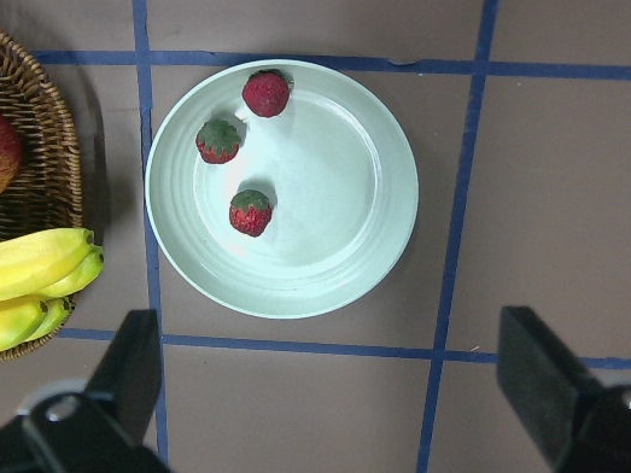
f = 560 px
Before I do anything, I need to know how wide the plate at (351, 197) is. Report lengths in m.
around 0.20 m
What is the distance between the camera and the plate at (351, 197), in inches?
around 17 in
